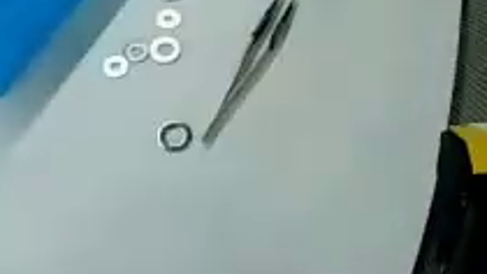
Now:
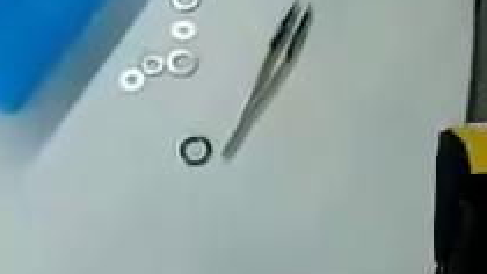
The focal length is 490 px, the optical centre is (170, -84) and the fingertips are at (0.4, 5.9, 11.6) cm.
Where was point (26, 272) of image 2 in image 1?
[9, 257]
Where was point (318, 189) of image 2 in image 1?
[299, 179]
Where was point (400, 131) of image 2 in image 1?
[383, 122]
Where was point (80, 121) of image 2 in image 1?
[65, 106]
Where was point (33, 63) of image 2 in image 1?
[20, 48]
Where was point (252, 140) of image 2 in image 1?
[232, 127]
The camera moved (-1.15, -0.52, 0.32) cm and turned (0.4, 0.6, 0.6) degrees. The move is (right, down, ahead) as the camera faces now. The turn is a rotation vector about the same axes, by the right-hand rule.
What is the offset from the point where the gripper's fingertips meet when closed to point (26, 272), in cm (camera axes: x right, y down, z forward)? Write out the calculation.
Same point in image 1: (9, 257)
Lens distortion: too large to triangulate
Depth ≈ 19.3 cm
Right of the camera ≈ -7.3 cm
Down from the camera ≈ 18.1 cm
Offset = (right, down, depth) − fingertips = (-7.3, 18.1, 19.3) − (0.4, 5.9, 11.6) = (-7.7, 12.2, 7.7) cm
Would closing now pinch that exact spot? no
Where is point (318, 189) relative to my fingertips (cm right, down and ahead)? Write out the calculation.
Same point in image 1: (299, 179)
Lens distortion: too large to triangulate
Depth ≈ 22.2 cm
Right of the camera ≈ 7.9 cm
Down from the camera ≈ 14.4 cm
Offset = (right, down, depth) − fingertips = (7.9, 14.4, 22.2) − (0.4, 5.9, 11.6) = (7.5, 8.5, 10.6) cm
Would closing now pinch that exact spot? no
